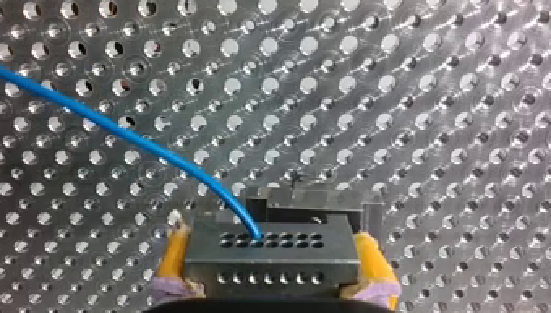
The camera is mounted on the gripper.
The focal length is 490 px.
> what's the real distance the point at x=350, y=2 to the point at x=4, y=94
19.1 cm.
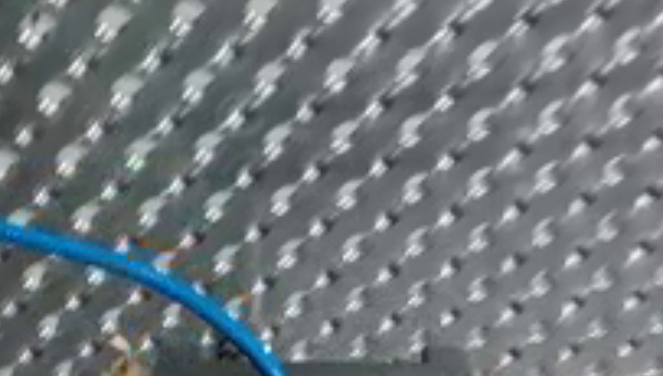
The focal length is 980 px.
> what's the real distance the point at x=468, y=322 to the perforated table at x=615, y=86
8.9 cm.
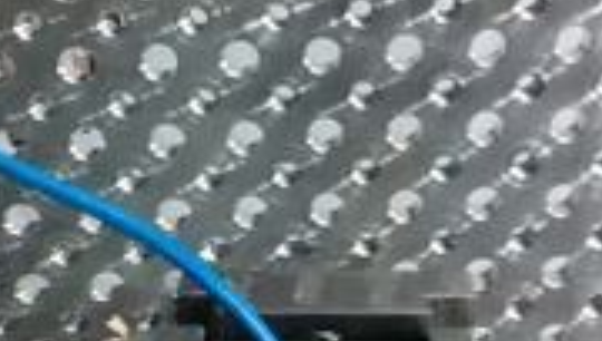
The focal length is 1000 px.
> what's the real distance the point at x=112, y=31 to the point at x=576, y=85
11.3 cm.
